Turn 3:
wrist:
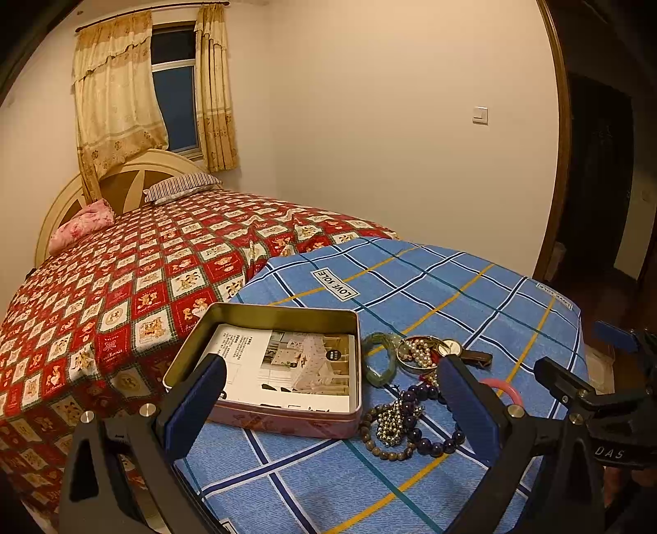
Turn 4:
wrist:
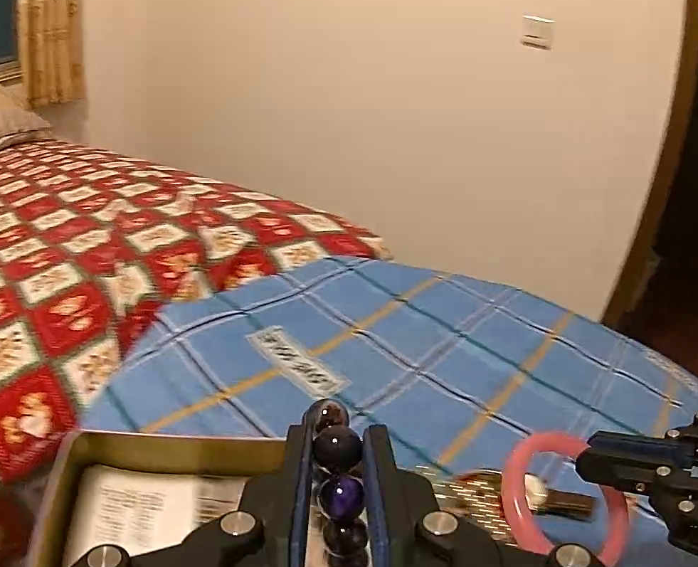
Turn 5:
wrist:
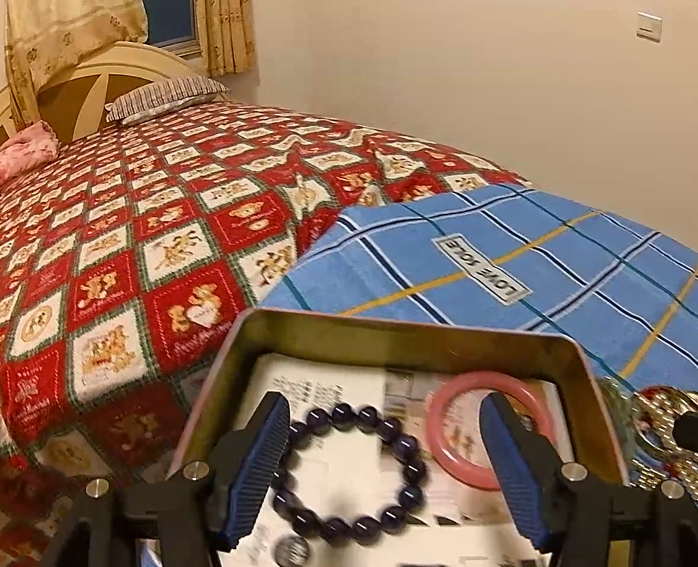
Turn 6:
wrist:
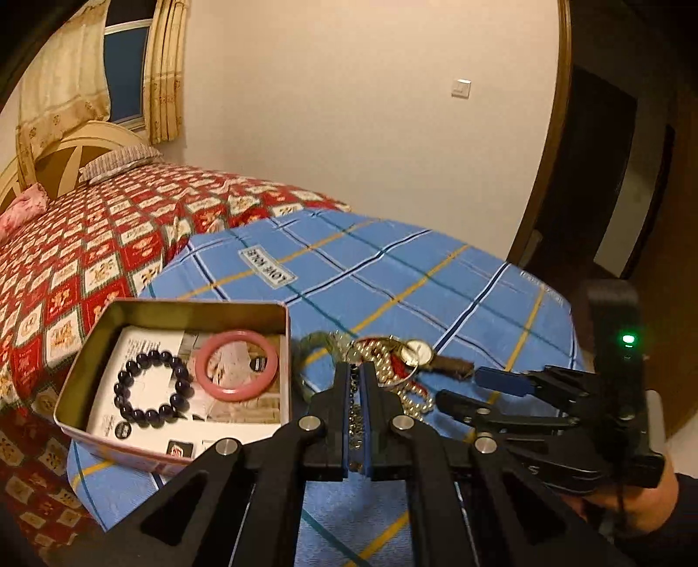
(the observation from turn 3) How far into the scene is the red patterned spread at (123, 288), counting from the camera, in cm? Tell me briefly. Depth: 47.3cm.
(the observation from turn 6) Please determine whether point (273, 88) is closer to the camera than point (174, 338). No
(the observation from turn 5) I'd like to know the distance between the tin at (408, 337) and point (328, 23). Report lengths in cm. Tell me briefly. 229.2cm or so.
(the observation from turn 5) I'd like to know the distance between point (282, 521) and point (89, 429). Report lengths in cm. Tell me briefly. Best guess: 23.3cm.
